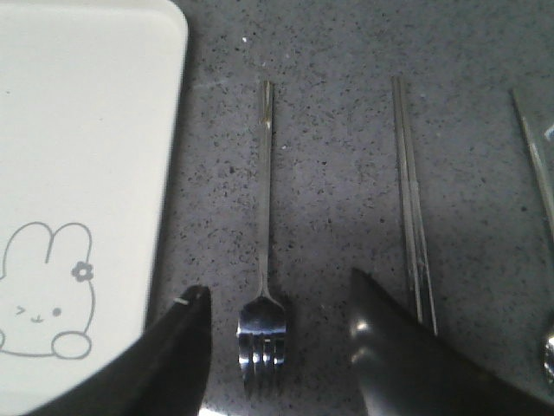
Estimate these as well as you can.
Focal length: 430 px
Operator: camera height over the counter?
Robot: 23.9 centimetres
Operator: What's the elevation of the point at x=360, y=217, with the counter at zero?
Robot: 0.0 centimetres
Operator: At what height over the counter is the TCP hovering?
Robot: 11.8 centimetres
